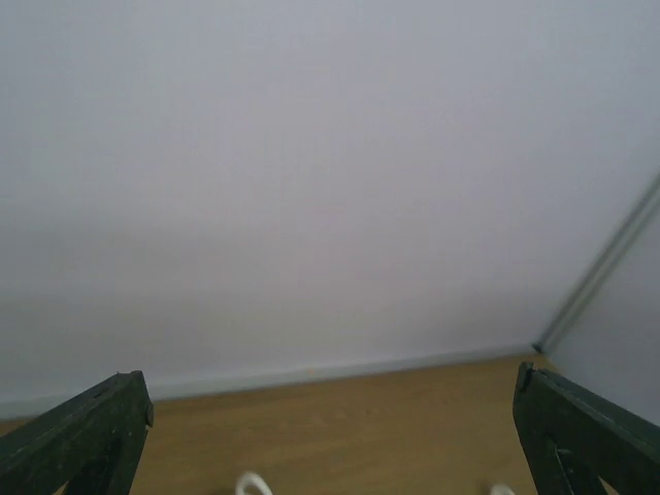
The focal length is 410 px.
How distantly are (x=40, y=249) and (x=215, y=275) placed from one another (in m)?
0.16

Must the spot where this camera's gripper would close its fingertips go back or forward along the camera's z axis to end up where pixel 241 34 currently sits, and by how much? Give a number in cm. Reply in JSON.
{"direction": "forward", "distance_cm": 21.1}

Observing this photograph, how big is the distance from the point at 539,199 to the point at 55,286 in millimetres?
594

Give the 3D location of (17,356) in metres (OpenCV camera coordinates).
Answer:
(-0.309, 0.104, 0.397)

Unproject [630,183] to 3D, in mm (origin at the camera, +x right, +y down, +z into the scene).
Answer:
(478, -109, 633)

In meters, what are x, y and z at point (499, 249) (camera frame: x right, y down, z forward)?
(0.255, -0.004, 0.601)

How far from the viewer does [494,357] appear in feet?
2.43

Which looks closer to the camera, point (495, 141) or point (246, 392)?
point (495, 141)

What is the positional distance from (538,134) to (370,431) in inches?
16.95

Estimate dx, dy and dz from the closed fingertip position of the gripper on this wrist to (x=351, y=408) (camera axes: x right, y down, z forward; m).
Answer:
(0.030, 0.179, 0.453)

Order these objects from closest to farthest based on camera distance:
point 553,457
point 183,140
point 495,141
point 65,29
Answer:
point 553,457 < point 65,29 < point 183,140 < point 495,141

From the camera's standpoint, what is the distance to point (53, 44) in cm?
26.8

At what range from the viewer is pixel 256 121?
13.79 inches

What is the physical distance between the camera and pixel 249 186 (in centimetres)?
38.5

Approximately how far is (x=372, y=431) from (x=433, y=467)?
0.09 meters

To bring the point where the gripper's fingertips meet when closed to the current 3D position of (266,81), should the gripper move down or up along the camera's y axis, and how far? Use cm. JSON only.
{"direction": "up", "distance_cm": 17.5}

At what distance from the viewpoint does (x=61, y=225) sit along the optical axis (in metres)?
0.34

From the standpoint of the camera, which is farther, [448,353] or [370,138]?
[448,353]

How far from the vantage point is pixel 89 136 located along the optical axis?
0.31 metres

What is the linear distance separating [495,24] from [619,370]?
0.65 m

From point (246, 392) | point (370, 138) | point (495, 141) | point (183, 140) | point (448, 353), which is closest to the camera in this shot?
point (183, 140)

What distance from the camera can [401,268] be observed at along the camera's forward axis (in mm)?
541

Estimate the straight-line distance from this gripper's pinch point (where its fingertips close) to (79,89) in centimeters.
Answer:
30.4

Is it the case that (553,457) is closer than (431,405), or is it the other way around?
(553,457)

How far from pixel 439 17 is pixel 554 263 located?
1.624 ft

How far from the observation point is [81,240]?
0.35 metres

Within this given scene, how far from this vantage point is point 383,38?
0.35 m
